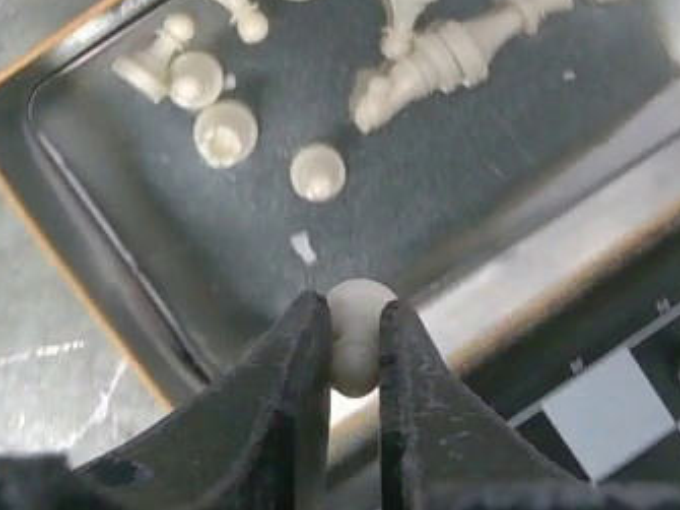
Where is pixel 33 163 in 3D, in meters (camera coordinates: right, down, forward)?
(-0.085, -0.026, 0.248)

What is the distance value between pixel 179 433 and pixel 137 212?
0.177 m

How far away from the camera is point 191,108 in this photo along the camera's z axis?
0.815 ft

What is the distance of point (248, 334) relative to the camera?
10.70 inches

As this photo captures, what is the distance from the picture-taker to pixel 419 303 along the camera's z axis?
271mm

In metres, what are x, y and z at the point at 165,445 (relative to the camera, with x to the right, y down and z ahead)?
(-0.016, 0.018, 0.086)

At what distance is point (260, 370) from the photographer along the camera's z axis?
10.7 cm

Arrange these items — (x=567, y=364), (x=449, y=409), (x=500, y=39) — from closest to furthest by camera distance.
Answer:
1. (x=449, y=409)
2. (x=500, y=39)
3. (x=567, y=364)

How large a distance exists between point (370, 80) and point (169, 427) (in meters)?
0.167

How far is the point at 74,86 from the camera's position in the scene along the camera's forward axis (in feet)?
0.814

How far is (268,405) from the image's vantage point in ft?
0.315

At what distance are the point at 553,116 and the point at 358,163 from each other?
6.1 cm

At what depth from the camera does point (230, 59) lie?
0.248m

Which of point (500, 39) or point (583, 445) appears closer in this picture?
point (500, 39)

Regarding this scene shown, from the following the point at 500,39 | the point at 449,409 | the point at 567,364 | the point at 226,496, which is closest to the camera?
the point at 226,496

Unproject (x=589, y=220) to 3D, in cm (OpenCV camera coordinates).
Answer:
(7.7, -1.1, 26.6)

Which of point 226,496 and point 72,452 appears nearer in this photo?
point 226,496

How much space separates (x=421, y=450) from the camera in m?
0.084

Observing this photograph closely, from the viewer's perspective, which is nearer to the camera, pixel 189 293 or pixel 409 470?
pixel 409 470

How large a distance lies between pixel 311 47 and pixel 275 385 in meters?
0.166

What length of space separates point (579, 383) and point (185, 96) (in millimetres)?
143

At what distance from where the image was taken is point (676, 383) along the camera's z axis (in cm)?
26.3

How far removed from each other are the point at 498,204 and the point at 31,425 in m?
0.158
